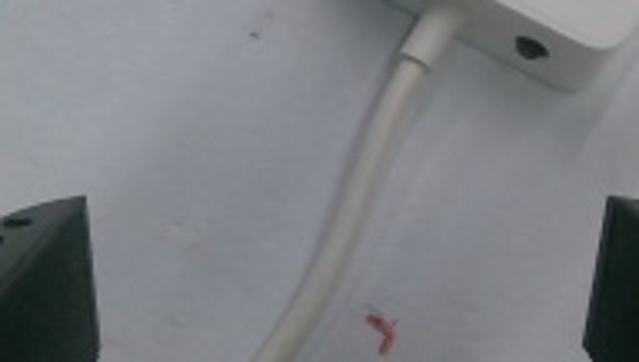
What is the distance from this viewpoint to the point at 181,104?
21.2 centimetres

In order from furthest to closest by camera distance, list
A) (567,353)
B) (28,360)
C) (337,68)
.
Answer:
(337,68)
(567,353)
(28,360)

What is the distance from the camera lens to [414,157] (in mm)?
203

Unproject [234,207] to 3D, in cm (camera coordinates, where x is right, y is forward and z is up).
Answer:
(-2.4, 20.4, -0.8)

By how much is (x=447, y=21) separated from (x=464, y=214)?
5.1 centimetres

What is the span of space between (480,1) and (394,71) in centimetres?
3.4

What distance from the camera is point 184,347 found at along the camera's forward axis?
19.7cm

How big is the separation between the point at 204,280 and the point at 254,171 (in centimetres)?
3.4

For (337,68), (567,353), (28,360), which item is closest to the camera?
(28,360)

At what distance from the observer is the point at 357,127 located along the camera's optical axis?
207 mm

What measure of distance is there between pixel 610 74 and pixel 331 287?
0.315ft

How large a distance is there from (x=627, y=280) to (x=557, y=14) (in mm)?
89

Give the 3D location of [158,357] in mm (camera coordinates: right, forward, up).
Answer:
(-45, 197, -49)

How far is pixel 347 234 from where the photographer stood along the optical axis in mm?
197

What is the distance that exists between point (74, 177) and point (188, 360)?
64 mm

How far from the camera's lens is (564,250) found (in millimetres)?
195

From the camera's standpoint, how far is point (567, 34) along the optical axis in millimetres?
178

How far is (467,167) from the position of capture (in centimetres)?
20.2

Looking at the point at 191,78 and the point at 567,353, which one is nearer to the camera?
the point at 567,353

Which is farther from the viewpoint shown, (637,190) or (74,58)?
(74,58)

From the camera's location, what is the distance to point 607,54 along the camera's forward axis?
178 mm

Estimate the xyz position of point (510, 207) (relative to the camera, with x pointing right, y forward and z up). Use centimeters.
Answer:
(5.1, 19.8, -0.8)

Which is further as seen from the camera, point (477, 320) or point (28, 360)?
point (477, 320)
